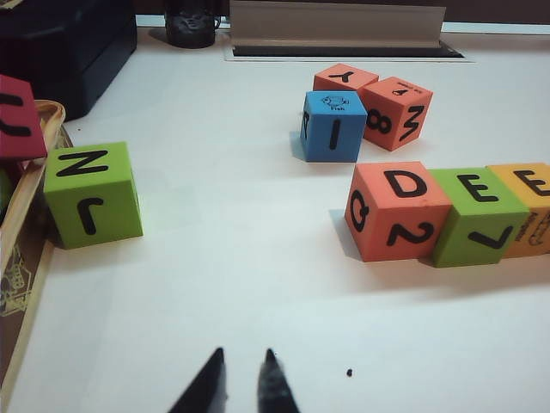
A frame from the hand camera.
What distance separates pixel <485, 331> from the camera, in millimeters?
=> 238 mm
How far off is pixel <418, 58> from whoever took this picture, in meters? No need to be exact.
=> 0.62 m
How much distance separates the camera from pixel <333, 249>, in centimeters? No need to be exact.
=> 28 cm
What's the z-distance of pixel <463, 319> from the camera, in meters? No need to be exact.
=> 0.24 m
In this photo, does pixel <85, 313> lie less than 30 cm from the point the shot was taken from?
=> yes
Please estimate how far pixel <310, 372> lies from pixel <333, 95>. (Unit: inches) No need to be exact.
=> 10 in
